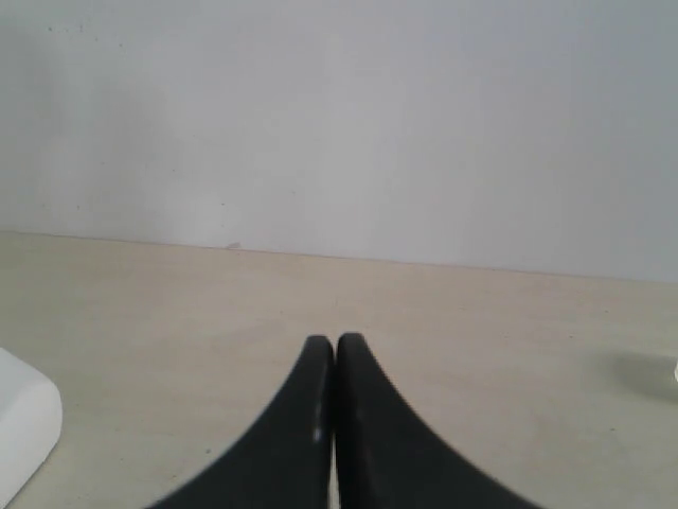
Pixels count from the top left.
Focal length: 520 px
Q: Give me the depth of point (346,40). (Unit: inches) Number only.
A: 24.3
Q: how far away is point (346,40) from point (209,343)
(Unit: inches) Number only.
A: 14.8
Q: Range to point (71,350) (inches)? Number only.
A: 20.1
Q: Point (443,493) — depth (inches)? Number only.
A: 2.4
